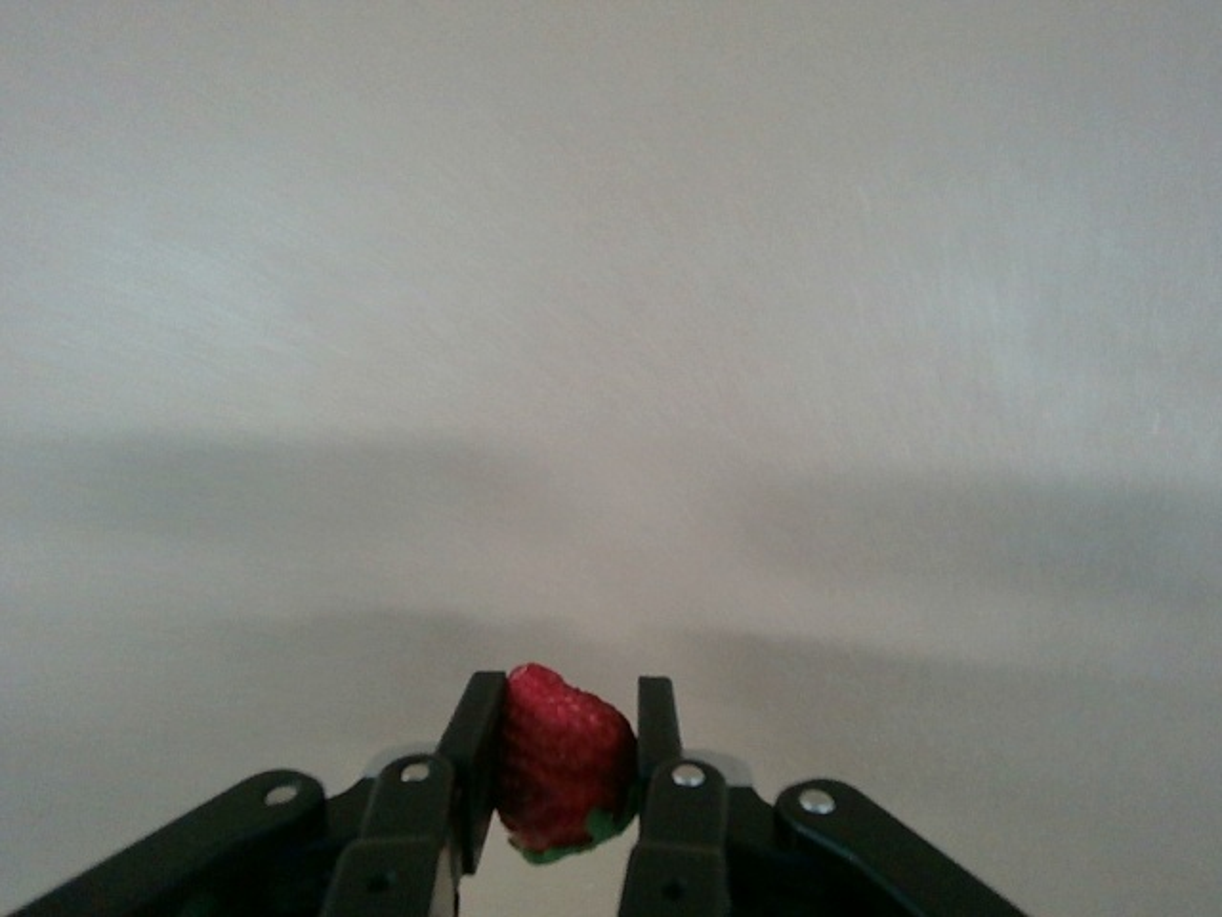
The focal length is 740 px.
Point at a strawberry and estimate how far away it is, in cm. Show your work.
Pixel: (566, 768)
Edges: (567, 682), (567, 854)
Size in the image = 854 − 682 = 172 px
True size ≈ 3.1 cm
Depth = focal length × true size / size in the image = 740 × 3.1 / 172 = 13.3 cm
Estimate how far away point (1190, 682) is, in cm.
22.3
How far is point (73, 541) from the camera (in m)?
0.241
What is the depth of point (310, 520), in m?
0.236
